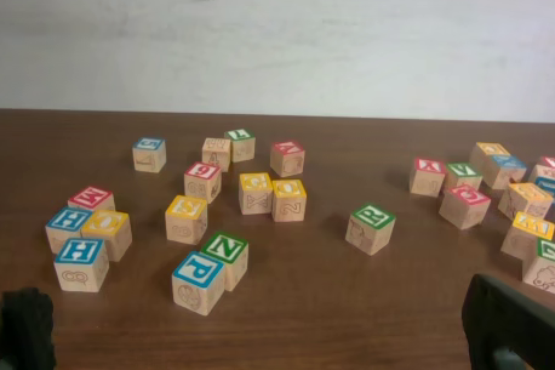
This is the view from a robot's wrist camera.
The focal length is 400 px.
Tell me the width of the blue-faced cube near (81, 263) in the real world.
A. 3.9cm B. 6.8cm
A. 3.9cm

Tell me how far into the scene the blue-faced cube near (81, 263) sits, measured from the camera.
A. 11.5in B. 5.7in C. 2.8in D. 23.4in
A. 11.5in

